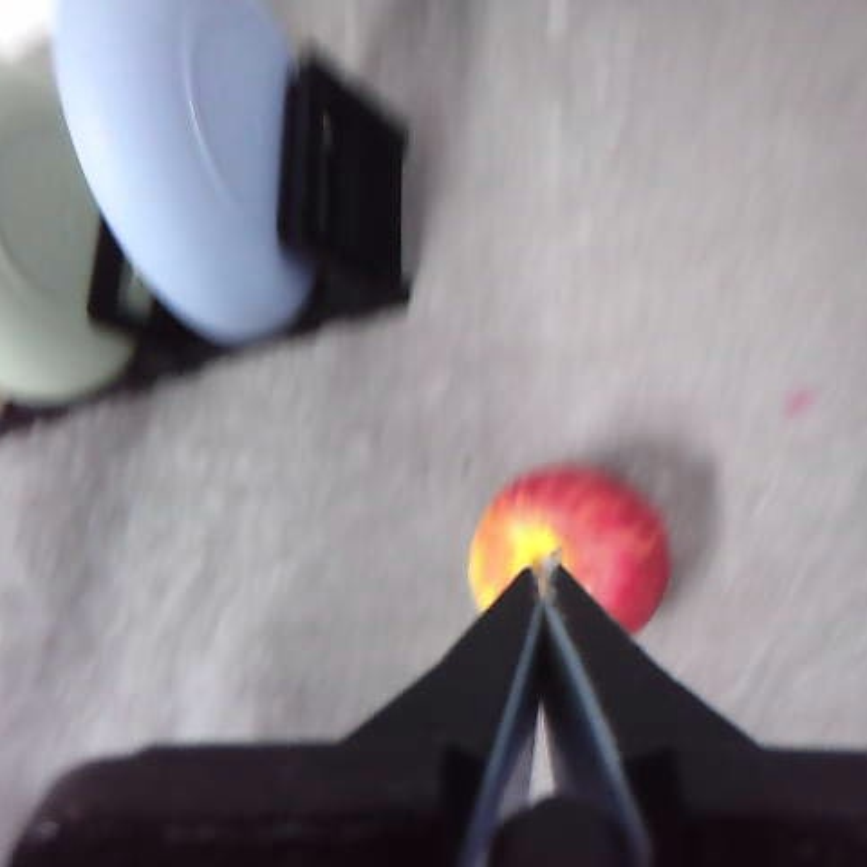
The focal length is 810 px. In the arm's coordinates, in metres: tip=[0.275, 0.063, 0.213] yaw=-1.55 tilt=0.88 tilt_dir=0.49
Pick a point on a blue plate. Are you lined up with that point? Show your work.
Blue plate: pixel (181, 163)
Spot straight below the gripper: (808, 689)
Error right in the image ≈ -0.186 m
Error up in the image ≈ 0.191 m
Image right, in the arm's axes = (cos(yaw), sin(yaw)) = (cos(-1.55), sin(-1.55)) = (0.021, -1.000)
Image up, in the arm's axes = (-sin(yaw), cos(yaw)) = (1.000, 0.021)
Move = error right · image right + error up · image up = -0.186 · (0.021, -1.000) + 0.191 · (1.000, 0.021) = (0.187, 0.190) m
New position = tip + move = (0.275, 0.063) + (0.187, 0.190) = (0.462, 0.253) m
Length of the move = √(0.187² + 0.190²) = 0.267 m
Lined up (within 0.02 m)? 0.267 ≥ 0.02, so no
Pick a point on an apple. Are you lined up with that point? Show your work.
Apple: pixel (578, 539)
Spot straight below the gripper: (808, 689)
Error right in the image ≈ -0.060 m
Error up in the image ≈ 0.047 m
Image right, in the arm's axes = (cos(yaw), sin(yaw)) = (cos(-1.55), sin(-1.55)) = (0.021, -1.000)
Image up, in the arm's axes = (-sin(yaw), cos(yaw)) = (1.000, 0.021)
Move = error right · image right + error up · image up = -0.060 · (0.021, -1.000) + 0.047 · (1.000, 0.021) = (0.046, 0.061) m
New position = tip + move = (0.275, 0.063) + (0.046, 0.061) = (0.321, 0.124) m
Length of the move = √(0.046² + 0.061²) = 0.076 m
Lined up (within 0.02 m)? 0.076 ≥ 0.02, so no
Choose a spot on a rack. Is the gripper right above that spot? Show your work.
Rack: pixel (344, 181)
Spot straight below the gripper: (808, 689)
Error right in the image ≈ -0.195 m
Error up in the image ≈ 0.253 m
Image right, in the arm's axes = (cos(yaw), sin(yaw)) = (cos(-1.55), sin(-1.55)) = (0.021, -1.000)
Image up, in the arm's axes = (-sin(yaw), cos(yaw)) = (1.000, 0.021)
Move = error right · image right + error up · image up = -0.195 · (0.021, -1.000) + 0.253 · (1.000, 0.021) = (0.249, 0.200) m
New position = tip + move = (0.275, 0.063) + (0.249, 0.200) = (0.524, 0.263) m
Length of the move = √(0.249² + 0.200²) = 0.319 m
Lined up (within 0.02 m)? 0.319 ≥ 0.02, so no
